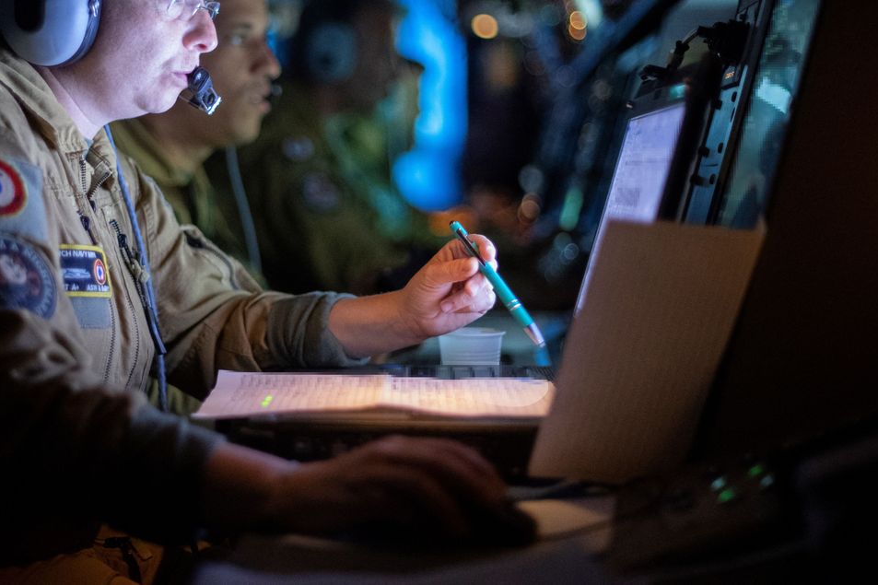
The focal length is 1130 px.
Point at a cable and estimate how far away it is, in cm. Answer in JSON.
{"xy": [146, 287], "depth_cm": 97.2}
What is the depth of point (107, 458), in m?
0.64
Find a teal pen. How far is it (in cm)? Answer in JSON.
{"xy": [501, 288], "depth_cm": 91.1}
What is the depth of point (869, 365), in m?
0.69
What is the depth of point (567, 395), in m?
0.66
